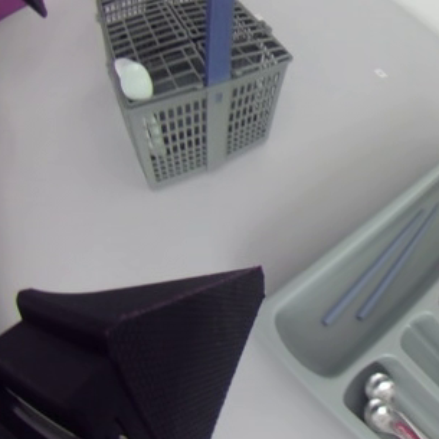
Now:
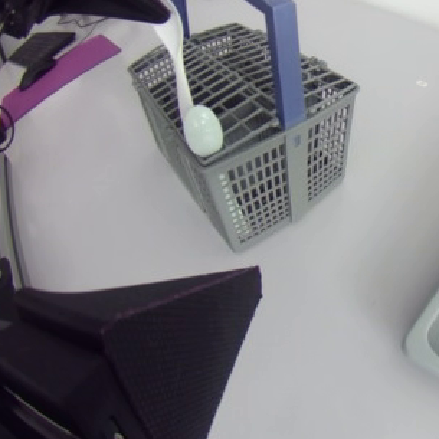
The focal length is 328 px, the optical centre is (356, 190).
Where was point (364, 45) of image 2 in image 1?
[343, 22]
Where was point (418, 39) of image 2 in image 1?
[399, 31]
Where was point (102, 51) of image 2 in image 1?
out of view
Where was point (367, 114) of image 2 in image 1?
[315, 89]
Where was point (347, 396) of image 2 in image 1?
hidden
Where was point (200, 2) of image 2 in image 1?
out of view
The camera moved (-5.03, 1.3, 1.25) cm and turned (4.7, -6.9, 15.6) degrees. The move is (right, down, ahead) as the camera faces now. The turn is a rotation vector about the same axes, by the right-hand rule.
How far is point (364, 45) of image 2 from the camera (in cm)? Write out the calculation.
Same point in image 1: (343, 22)
Lens distortion: too large to triangulate
Estimated depth ≈ 59.0 cm
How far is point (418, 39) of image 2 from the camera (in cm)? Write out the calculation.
Same point in image 1: (399, 31)
Lens distortion: too large to triangulate
Estimated depth ≈ 63.7 cm
